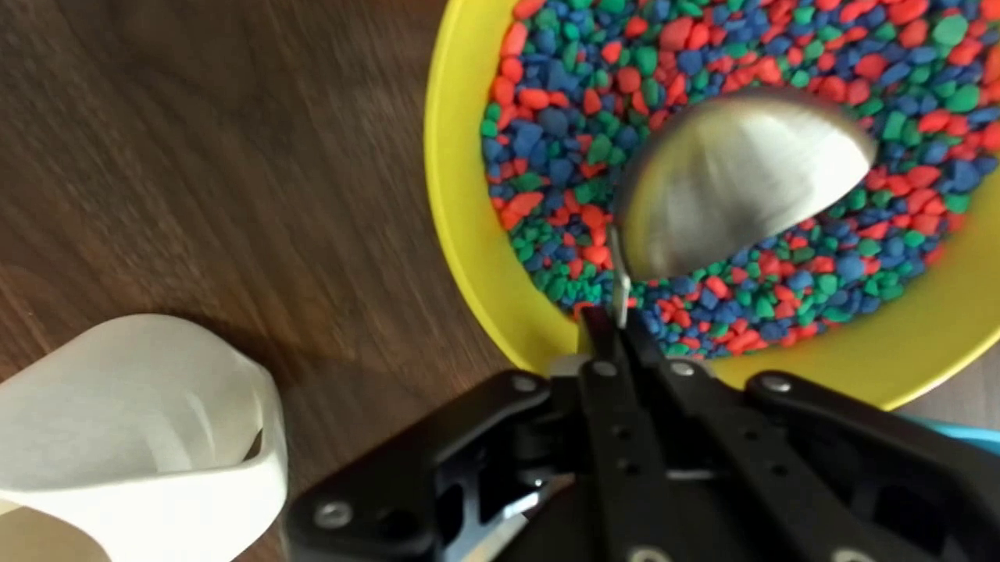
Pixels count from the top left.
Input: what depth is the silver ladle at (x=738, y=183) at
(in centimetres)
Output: Its depth is about 12.8 centimetres.
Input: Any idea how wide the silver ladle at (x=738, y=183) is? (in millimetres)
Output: Something like 35 millimetres.
